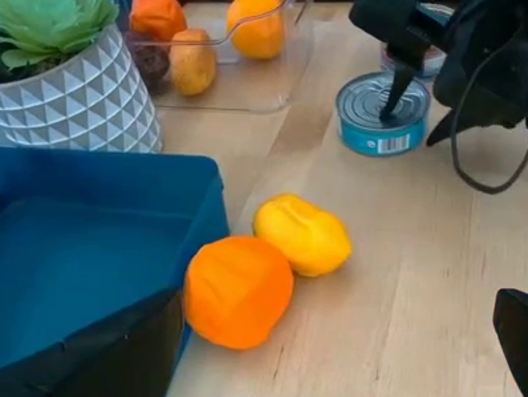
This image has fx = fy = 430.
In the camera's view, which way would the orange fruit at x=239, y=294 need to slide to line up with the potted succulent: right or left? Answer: Left.
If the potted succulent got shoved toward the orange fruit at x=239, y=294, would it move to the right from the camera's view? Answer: Yes.
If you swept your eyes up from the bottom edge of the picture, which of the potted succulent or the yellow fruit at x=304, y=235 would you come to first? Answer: The yellow fruit.
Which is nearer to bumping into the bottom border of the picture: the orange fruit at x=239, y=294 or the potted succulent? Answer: The orange fruit.
